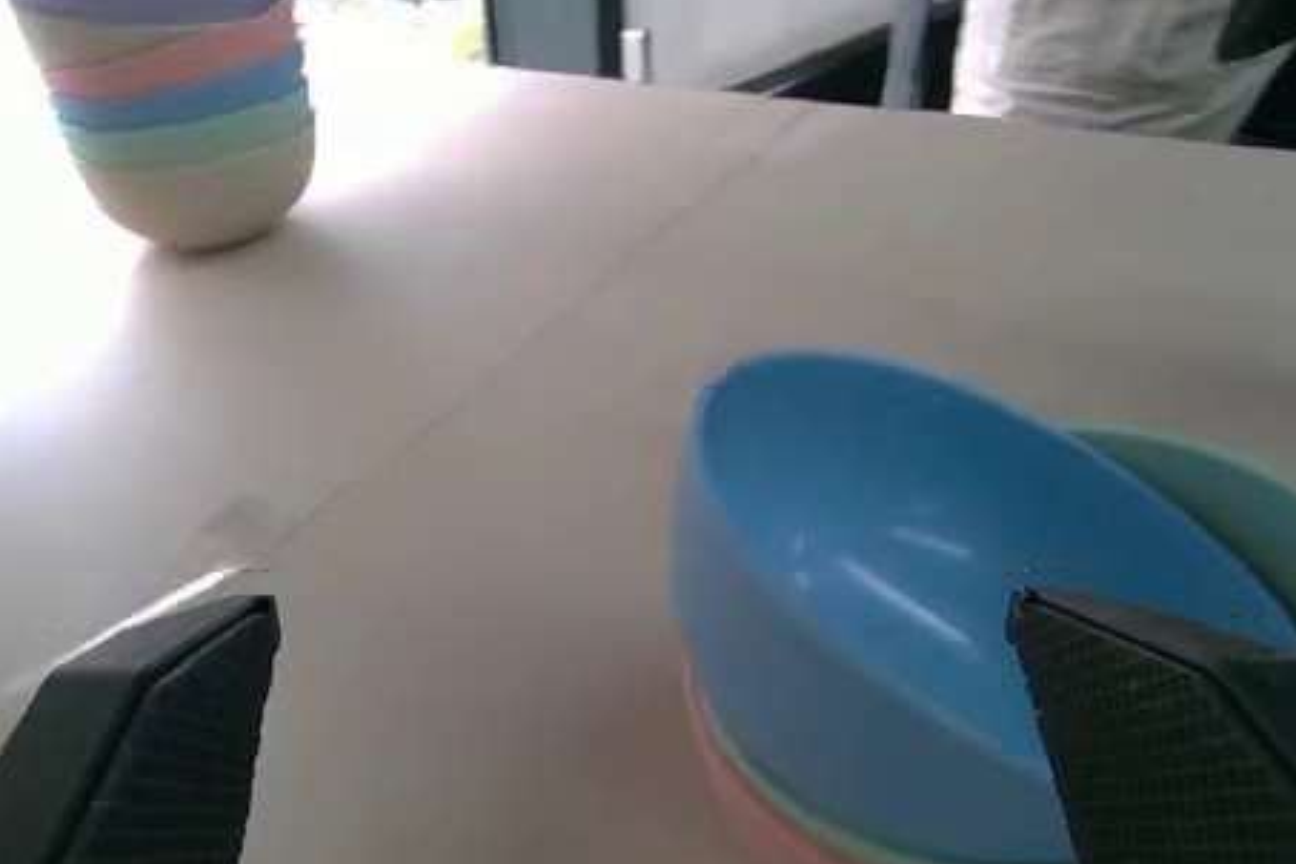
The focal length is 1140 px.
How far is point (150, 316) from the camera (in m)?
0.523
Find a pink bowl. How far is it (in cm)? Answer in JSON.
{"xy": [236, 47], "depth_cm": 51.1}
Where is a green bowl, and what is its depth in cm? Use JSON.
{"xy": [1291, 539], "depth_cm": 23.7}
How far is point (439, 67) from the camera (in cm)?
80.4
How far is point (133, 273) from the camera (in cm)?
56.3
